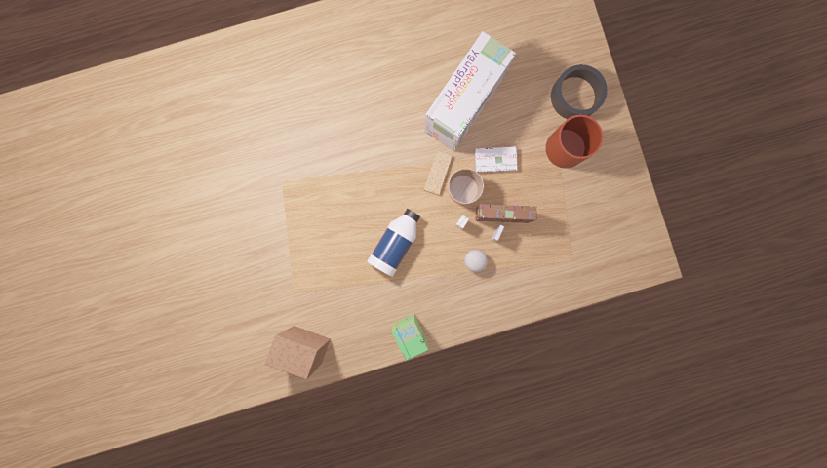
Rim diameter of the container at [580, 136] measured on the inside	2.8 inches
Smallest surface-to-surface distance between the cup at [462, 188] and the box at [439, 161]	0.5 inches
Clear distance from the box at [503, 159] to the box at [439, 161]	1.7 inches
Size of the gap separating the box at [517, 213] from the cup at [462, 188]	0.4 inches
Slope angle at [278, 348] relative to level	0 degrees
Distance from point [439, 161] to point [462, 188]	2.7 inches
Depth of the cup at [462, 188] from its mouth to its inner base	2.3 inches
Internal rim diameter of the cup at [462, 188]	2.4 inches
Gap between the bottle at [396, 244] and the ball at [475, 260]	3.9 inches
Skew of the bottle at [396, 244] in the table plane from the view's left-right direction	59 degrees
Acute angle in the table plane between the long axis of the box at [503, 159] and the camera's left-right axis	3 degrees
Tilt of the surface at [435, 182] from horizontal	0 degrees
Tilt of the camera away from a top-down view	3 degrees
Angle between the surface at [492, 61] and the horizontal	0 degrees
